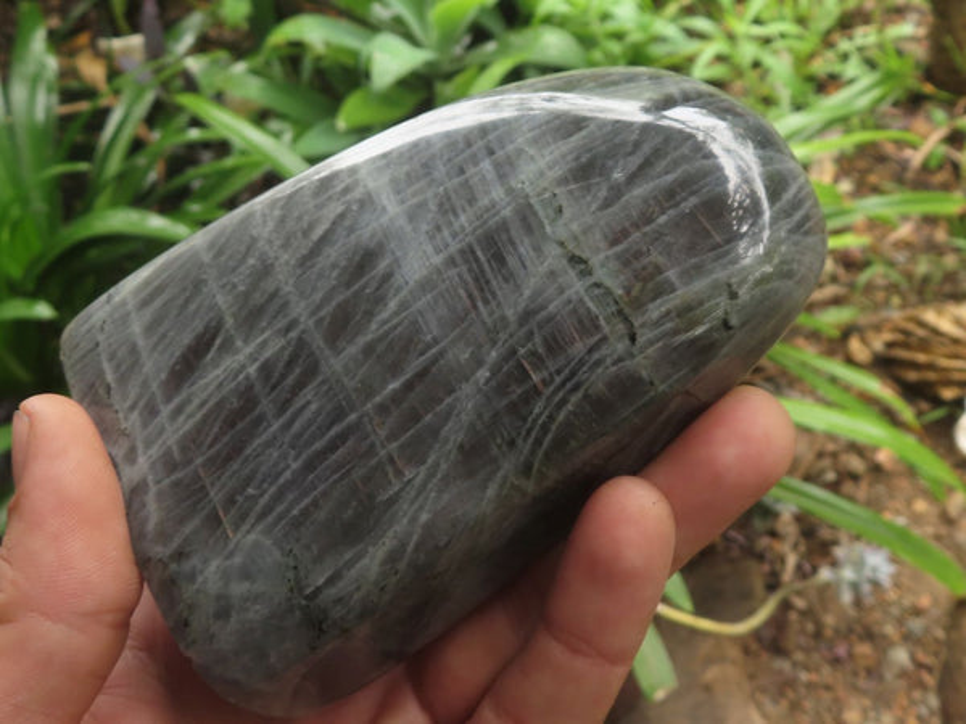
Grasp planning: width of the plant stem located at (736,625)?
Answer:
~0.5cm
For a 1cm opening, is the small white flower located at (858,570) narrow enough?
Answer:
No
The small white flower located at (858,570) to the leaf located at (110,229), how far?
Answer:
~32.9cm
